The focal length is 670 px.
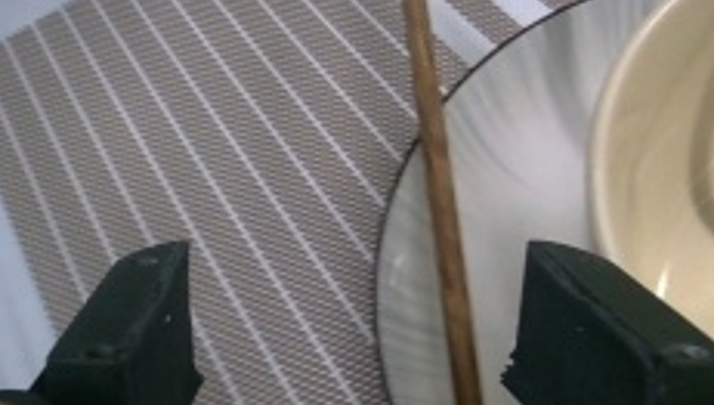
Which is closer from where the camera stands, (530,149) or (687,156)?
(687,156)

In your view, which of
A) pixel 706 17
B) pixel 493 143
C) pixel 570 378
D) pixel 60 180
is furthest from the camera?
pixel 60 180

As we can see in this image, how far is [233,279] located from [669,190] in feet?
0.373

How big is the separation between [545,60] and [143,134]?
0.129 meters

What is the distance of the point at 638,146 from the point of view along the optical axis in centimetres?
13.8

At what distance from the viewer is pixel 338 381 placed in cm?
17.2

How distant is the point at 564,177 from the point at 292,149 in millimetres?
81

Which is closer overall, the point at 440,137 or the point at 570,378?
the point at 570,378

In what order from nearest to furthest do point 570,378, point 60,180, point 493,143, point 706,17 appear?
1. point 570,378
2. point 706,17
3. point 493,143
4. point 60,180

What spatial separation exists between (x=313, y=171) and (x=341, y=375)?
0.213ft

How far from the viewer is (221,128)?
0.221m

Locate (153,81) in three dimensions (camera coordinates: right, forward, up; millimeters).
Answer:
(-73, 237, 43)

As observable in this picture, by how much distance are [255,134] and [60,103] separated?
0.257 ft

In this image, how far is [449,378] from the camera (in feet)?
0.482

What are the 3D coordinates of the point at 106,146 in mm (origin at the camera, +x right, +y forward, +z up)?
(-85, 224, 19)

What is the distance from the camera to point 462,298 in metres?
0.140

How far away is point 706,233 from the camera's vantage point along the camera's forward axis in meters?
0.160

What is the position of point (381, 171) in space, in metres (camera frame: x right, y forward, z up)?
(0.007, 0.203, 0.009)

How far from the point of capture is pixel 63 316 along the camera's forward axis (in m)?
0.193

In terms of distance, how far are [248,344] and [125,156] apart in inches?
3.27

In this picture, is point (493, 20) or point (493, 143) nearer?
point (493, 143)

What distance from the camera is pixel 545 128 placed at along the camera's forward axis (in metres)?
0.187

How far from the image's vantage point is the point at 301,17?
24.2 centimetres
